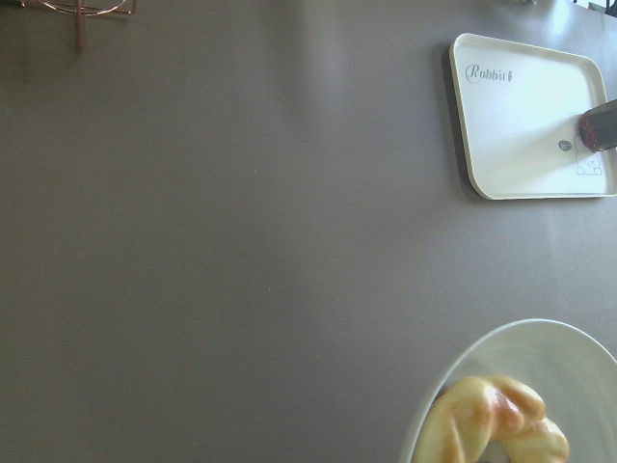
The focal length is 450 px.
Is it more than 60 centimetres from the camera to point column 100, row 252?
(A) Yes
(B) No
(B) No
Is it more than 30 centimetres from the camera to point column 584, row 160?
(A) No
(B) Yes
(B) Yes
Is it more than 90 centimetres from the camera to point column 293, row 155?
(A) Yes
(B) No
(B) No
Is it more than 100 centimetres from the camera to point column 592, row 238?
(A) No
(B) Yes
(A) No
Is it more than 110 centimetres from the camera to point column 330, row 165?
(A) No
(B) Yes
(A) No
